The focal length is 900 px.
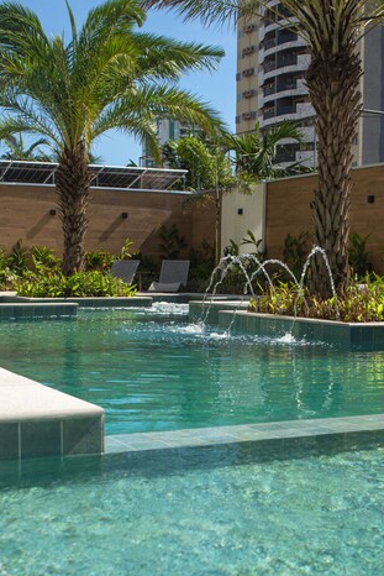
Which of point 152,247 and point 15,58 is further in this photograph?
point 152,247

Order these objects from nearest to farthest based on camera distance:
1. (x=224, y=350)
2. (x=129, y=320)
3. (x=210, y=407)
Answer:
(x=210, y=407)
(x=224, y=350)
(x=129, y=320)

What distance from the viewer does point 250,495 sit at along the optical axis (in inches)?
158

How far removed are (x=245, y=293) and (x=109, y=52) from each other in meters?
7.34

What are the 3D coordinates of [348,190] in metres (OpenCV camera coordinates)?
(2.15, -1.32, 12.47)

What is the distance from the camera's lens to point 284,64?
67152 millimetres

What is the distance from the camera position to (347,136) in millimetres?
12419

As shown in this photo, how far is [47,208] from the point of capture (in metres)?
25.8

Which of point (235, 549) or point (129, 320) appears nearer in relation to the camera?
point (235, 549)

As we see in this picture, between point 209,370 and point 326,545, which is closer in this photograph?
point 326,545

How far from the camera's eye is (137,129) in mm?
19400

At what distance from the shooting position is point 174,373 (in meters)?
8.57

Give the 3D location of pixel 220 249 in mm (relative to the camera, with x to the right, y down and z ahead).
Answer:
(785, -1054, 24934)

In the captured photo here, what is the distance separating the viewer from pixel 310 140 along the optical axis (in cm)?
6184

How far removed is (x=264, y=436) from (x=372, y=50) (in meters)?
59.6

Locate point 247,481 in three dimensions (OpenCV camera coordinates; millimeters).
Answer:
(267, 929, 4256)

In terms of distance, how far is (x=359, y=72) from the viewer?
12.4m

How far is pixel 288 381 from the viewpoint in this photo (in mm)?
8054

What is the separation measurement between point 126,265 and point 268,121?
153 feet

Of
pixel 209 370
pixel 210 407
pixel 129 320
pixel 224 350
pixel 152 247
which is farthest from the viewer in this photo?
pixel 152 247

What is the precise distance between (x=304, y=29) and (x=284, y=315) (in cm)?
385

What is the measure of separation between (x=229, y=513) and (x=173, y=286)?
19754mm

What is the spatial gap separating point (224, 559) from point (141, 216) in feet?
79.1
